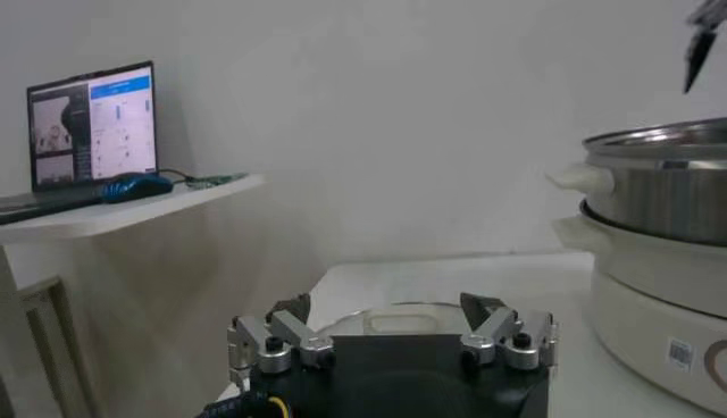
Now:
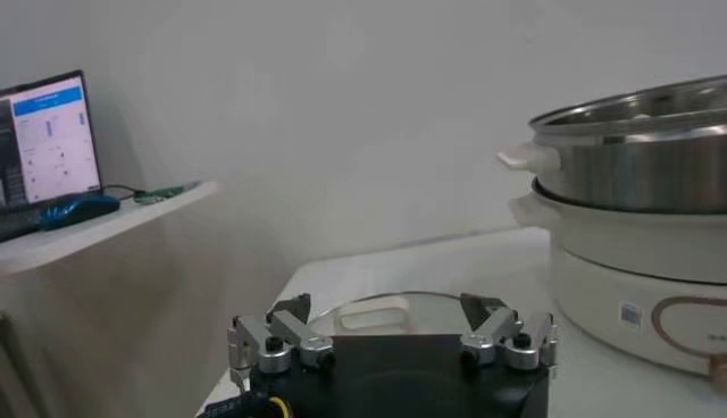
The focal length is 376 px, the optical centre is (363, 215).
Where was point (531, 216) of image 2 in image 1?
[576, 237]
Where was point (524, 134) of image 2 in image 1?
[577, 154]
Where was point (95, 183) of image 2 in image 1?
[152, 166]
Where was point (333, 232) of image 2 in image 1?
[368, 236]
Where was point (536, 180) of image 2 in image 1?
[585, 201]
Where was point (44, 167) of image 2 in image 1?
[110, 147]
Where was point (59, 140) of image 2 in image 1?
[126, 124]
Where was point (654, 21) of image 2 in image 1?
out of view
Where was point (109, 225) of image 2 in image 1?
[161, 204]
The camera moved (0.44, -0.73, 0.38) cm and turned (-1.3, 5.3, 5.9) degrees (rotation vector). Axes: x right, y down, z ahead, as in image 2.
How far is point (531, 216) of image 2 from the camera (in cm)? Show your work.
Match in image 1: (576, 237)
Lens distortion: small
Corrected for the turn = (576, 237) rotated by (1.3, -5.3, -5.9) degrees = (533, 208)
Parallax in y = 208 - 216 = -8 px, too small to triangulate
Depth by eye ≈ 39.1 cm
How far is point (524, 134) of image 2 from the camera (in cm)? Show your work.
Match in image 1: (577, 154)
Lens distortion: small
Corrected for the turn = (577, 154) rotated by (1.3, -5.3, -5.9) degrees = (527, 129)
Parallax in y = 129 - 134 = -5 px, too small to triangulate
Depth by eye ≈ 67.0 cm
